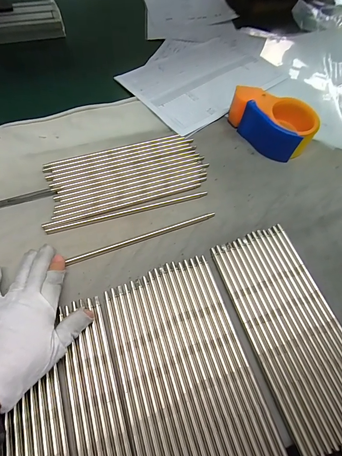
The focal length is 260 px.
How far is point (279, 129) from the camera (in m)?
0.391
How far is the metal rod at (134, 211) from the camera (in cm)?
35.8
